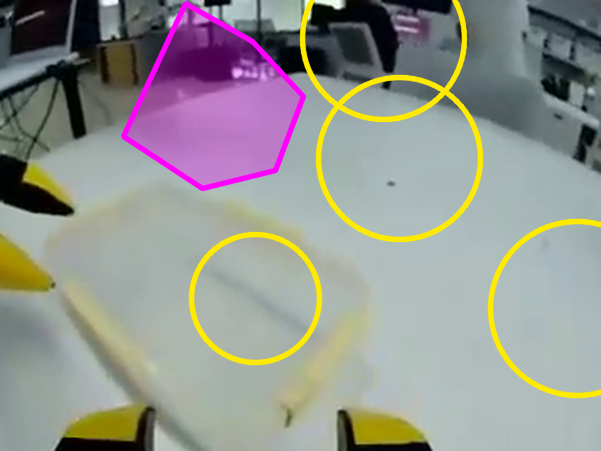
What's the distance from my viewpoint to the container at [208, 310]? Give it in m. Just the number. 0.230
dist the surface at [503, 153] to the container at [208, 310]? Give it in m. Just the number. 0.625
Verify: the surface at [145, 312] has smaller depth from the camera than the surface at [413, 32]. yes
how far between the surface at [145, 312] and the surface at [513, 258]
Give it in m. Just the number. 0.342
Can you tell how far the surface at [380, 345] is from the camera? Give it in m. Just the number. 0.219
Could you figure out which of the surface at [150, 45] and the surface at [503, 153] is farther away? surface at [150, 45]
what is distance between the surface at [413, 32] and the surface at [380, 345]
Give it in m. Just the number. 3.224
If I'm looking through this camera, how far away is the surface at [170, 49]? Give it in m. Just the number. 4.227
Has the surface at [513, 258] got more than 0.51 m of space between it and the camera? no
